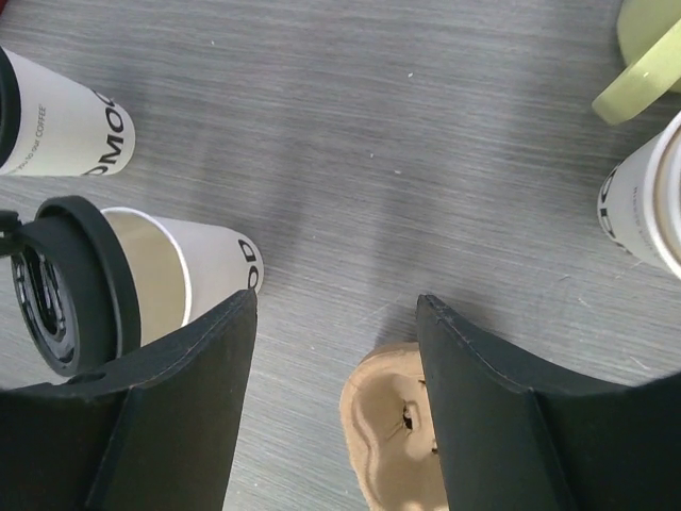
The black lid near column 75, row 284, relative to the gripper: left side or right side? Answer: left
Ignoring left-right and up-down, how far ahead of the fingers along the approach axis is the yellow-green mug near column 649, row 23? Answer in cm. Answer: 12.7 cm
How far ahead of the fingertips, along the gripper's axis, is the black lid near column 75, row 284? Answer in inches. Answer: 0.5 in
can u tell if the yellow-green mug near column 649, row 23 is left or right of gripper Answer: right
